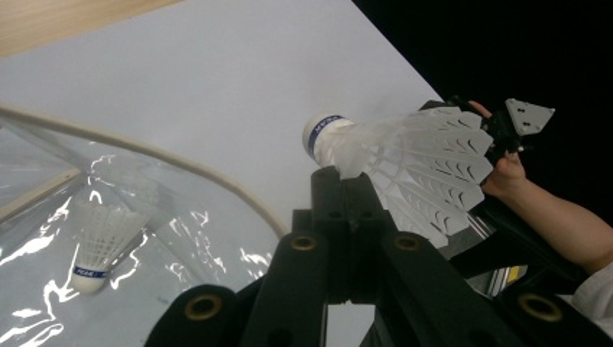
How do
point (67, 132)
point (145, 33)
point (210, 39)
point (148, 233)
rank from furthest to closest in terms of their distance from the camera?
point (210, 39) → point (145, 33) → point (148, 233) → point (67, 132)

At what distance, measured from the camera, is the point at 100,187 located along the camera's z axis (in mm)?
318

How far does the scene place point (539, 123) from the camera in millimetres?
423

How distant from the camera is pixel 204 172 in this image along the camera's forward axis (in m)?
0.158

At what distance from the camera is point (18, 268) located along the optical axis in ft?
0.883

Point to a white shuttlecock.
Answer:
(404, 164)

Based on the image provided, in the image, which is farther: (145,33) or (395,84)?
(395,84)

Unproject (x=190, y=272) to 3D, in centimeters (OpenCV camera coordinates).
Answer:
(-12.2, 10.3, 32.6)

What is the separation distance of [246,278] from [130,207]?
14.4 cm

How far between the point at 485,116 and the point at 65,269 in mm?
551

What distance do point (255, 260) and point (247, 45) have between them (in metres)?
0.314

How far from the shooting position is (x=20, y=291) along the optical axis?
265 mm

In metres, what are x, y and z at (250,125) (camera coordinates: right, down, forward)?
(-0.076, -0.066, 0.422)

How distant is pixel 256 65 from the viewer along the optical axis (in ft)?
1.520

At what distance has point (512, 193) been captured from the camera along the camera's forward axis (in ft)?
1.646

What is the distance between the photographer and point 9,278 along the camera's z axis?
0.868 feet

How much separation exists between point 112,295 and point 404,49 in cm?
73.3

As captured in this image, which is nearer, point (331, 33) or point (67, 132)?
point (67, 132)
